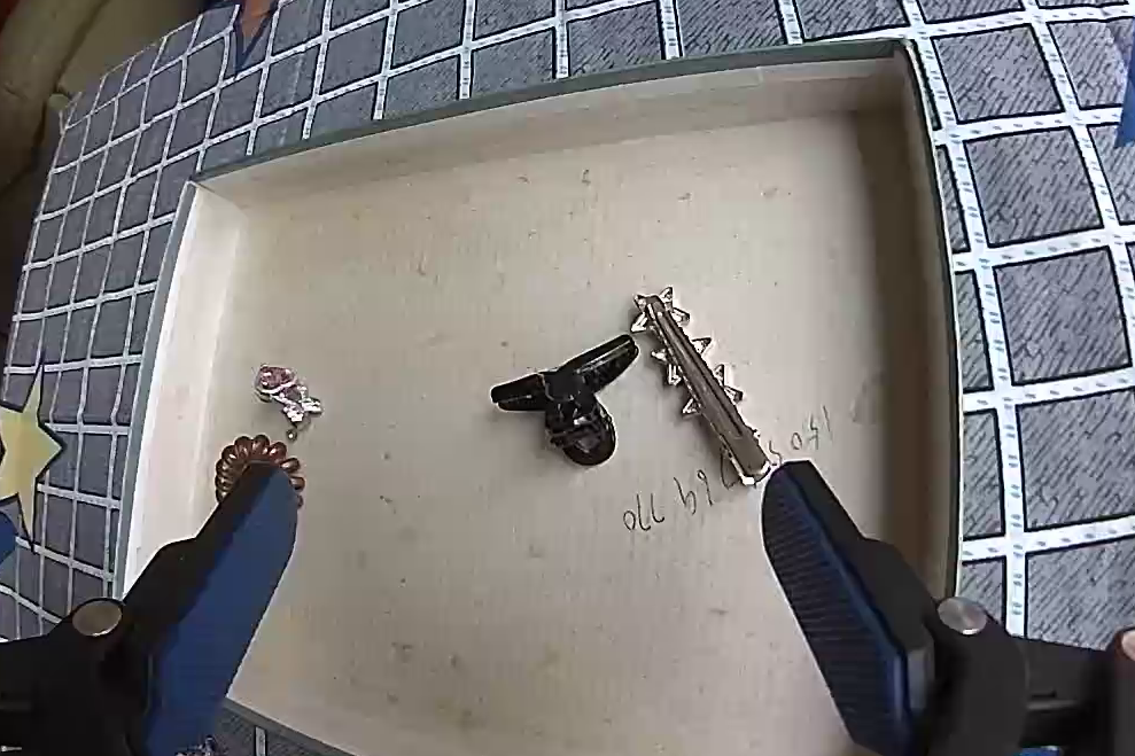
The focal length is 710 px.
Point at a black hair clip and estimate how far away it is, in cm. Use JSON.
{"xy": [580, 428], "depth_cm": 19.2}
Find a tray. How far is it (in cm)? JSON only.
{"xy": [490, 620], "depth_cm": 20.0}
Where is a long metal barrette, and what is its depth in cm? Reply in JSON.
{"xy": [714, 397], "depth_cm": 18.3}
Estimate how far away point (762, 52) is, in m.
0.181
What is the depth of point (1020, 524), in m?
0.143
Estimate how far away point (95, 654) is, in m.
0.063
